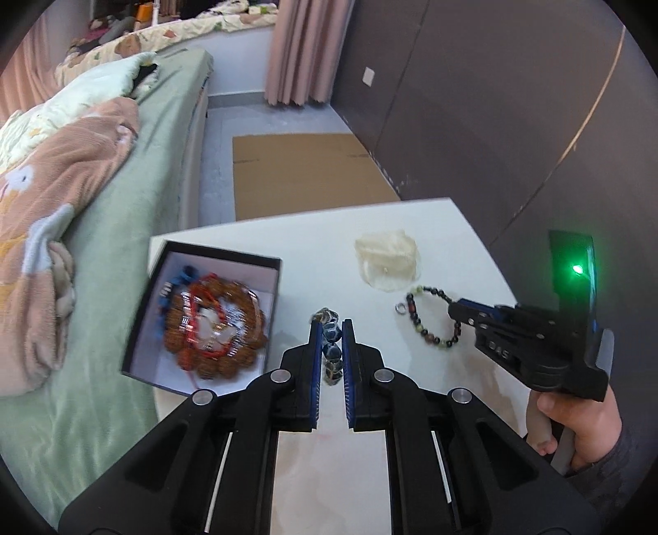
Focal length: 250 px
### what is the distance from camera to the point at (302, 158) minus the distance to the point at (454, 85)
roughly 19.1 inches

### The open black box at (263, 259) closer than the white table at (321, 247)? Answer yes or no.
yes

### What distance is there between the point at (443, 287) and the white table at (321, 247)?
roughly 6.1 inches

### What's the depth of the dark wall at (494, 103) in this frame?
roughly 20.3 inches

